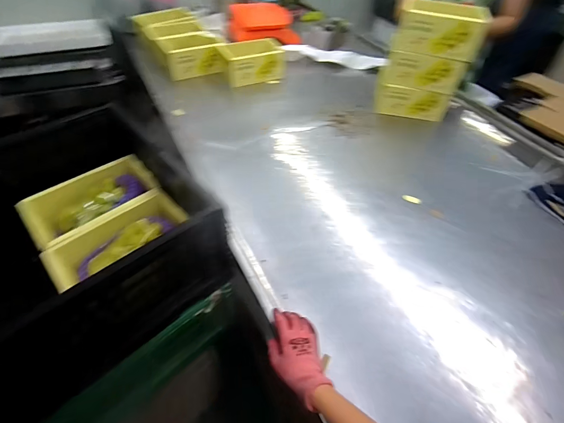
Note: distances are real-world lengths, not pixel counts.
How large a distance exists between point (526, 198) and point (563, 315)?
0.36 meters

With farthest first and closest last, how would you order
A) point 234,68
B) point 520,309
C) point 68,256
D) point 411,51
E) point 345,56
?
1. point 345,56
2. point 234,68
3. point 411,51
4. point 520,309
5. point 68,256

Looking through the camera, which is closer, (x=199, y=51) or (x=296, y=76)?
(x=199, y=51)

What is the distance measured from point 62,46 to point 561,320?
2.01m

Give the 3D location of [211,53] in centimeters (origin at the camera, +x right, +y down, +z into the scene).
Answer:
(-27.3, -61.6, 119.7)

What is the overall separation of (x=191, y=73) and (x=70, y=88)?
26.29 inches

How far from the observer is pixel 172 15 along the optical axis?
50.18 inches

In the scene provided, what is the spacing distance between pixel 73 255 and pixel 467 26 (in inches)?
45.59

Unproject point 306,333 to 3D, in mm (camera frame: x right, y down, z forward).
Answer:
(44, 217, 547)

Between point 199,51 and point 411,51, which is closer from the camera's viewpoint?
point 411,51

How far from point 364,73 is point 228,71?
606 mm

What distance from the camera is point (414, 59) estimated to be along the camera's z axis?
1.02 meters

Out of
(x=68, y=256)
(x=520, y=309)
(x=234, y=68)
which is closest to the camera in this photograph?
(x=68, y=256)

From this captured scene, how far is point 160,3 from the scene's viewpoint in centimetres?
147.8

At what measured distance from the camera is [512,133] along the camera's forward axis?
42.58 inches

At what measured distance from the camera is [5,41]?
1.29 meters

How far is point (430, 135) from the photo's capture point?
42.39 inches

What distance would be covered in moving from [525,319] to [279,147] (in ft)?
2.50

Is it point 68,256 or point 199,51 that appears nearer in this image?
point 68,256

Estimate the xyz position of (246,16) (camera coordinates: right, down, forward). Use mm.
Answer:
(-166, -917, 1444)

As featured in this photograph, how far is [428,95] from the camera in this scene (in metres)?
1.04

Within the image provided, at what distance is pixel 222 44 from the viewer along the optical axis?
1205mm

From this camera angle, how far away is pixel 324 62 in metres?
1.37
